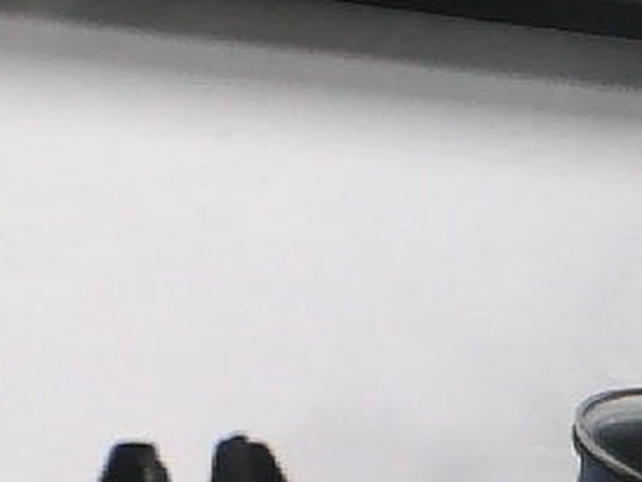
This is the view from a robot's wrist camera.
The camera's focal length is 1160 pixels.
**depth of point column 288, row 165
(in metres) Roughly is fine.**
0.64m

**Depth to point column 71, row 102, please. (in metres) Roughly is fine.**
0.59m

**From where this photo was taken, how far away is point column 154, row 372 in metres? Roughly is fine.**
0.64m

